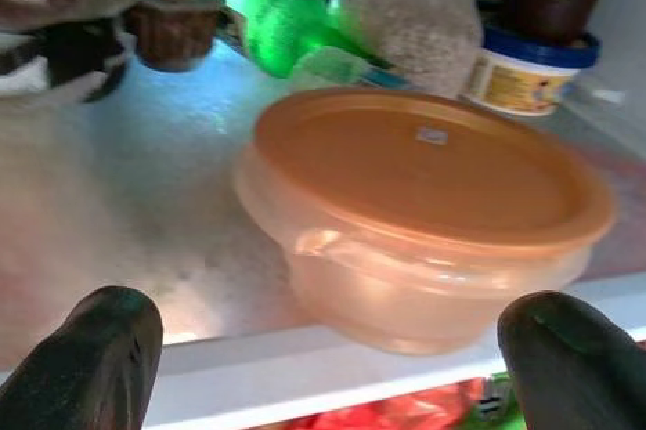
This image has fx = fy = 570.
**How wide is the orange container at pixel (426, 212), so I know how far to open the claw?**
12.0 cm

